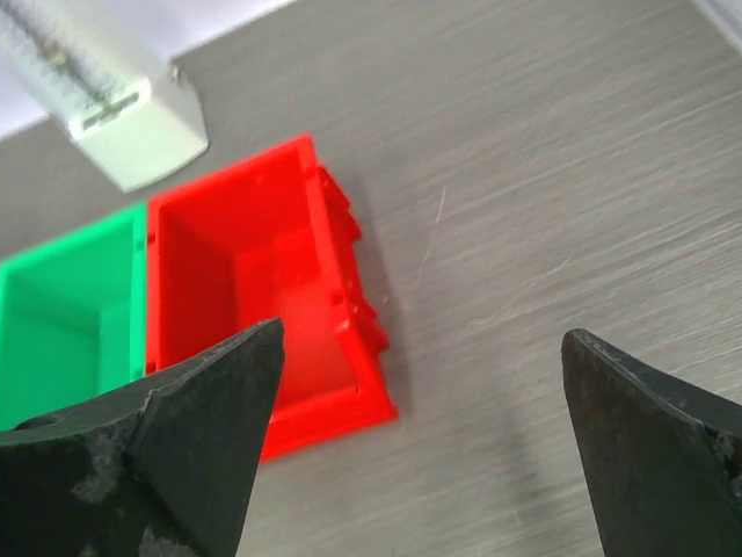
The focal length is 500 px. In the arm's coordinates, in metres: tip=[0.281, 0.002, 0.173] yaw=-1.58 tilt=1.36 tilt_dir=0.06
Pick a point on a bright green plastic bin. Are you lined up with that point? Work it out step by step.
Bright green plastic bin: pixel (66, 327)
Going straight down, the gripper lands at: (506, 432)
Gap right in the picture ≈ -0.315 m
Gap up in the picture ≈ 0.080 m
Picture right, in the arm's axes = (cos(yaw), sin(yaw)) = (cos(-1.58), sin(-1.58)) = (-0.009, -1.000)
Picture up, in the arm's axes = (-sin(yaw), cos(yaw)) = (1.000, -0.009)
Move = gap right × picture right + gap up × picture up = -0.315 × (-0.009, -1.000) + 0.080 × (1.000, -0.009) = (0.083, 0.314) m
Target = tip + move = (0.281, 0.002) + (0.083, 0.314) = (0.364, 0.316) m
Length of the move = √(0.083² + 0.314²) = 0.325 m
Lined up (within 0.02 m)? 0.325 ≥ 0.02, so no
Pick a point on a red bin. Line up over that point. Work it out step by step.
Red bin: pixel (254, 229)
Going straight down, the gripper lands at: (506, 432)
Gap right in the picture ≈ -0.173 m
Gap up in the picture ≈ 0.148 m
Picture right, in the arm's axes = (cos(yaw), sin(yaw)) = (cos(-1.58), sin(-1.58)) = (-0.009, -1.000)
Picture up, in the arm's axes = (-sin(yaw), cos(yaw)) = (1.000, -0.009)
Move = gap right × picture right + gap up × picture up = -0.173 × (-0.009, -1.000) + 0.148 × (1.000, -0.009) = (0.150, 0.172) m
Target = tip + move = (0.281, 0.002) + (0.150, 0.172) = (0.431, 0.174) m
Length of the move = √(0.150² + 0.172²) = 0.228 m
Lined up to begin with (within 0.02 m)? 0.228 ≥ 0.02, so no
